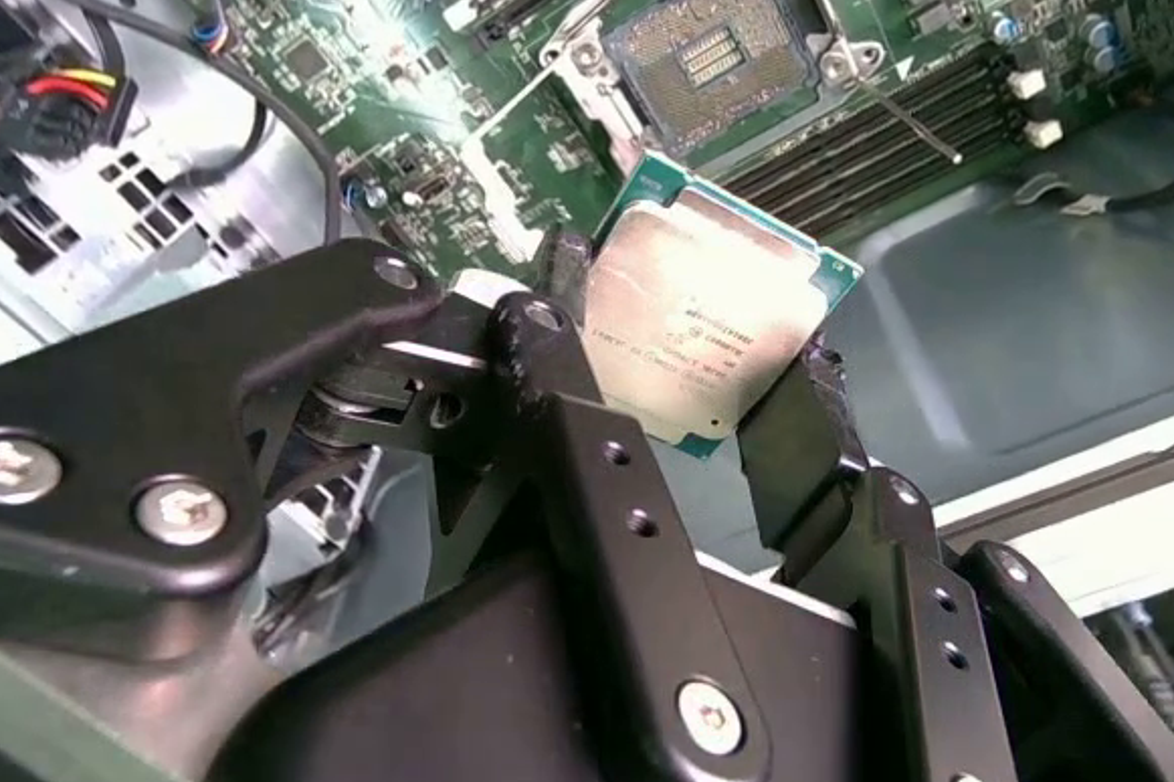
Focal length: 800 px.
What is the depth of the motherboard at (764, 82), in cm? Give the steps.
Real size ≈ 31.6 cm
Opposite edges: (265, 82), (1168, 82)
Apparent size = 1168 - 265 = 903 px
Distance from the camera = focal length · real size / apparent size = 800 · 31.6 / 903 = 28.0 cm
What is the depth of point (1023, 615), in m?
0.10
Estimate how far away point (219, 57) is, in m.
0.27
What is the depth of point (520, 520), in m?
0.09
